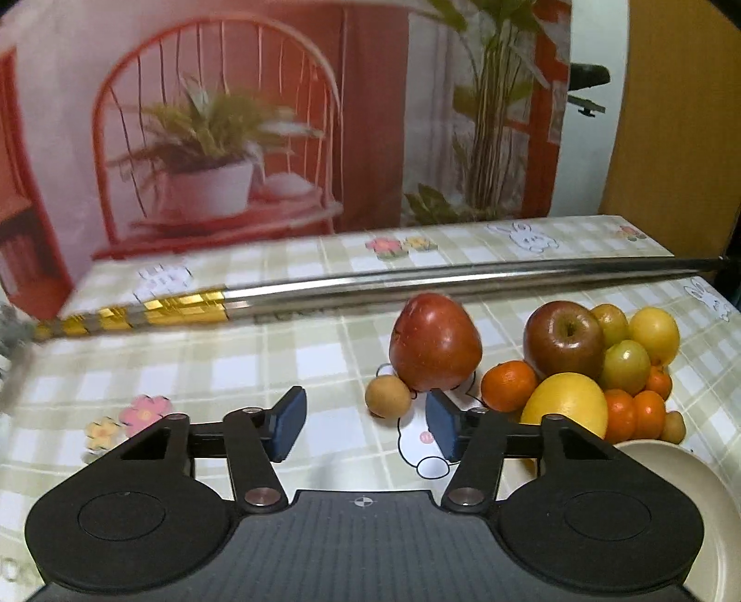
To fit around the small round tan fruit at (388,397), the fingers should spread 2.9 cm.
The z-distance from the camera to the small round tan fruit at (388,397) is 19.6 cm.
